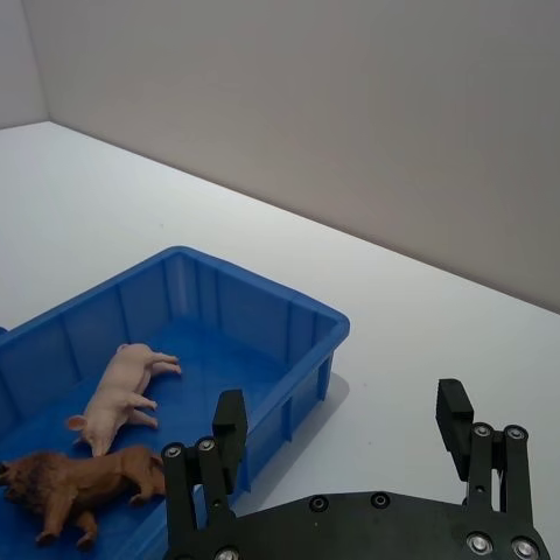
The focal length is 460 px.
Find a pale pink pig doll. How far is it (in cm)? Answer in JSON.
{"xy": [128, 372], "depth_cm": 33.1}
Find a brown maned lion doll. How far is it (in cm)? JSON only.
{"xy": [56, 487], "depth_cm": 25.1}
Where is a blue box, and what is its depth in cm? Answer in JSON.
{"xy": [245, 333], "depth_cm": 40.1}
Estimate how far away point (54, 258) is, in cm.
49.6
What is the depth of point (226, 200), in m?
0.652
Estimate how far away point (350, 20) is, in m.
0.488
